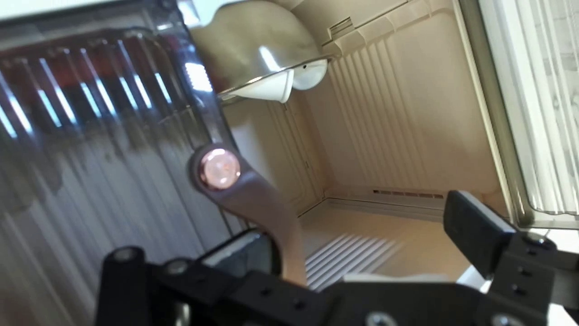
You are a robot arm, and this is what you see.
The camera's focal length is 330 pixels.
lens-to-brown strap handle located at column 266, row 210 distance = 13 centimetres
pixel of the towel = not in frame
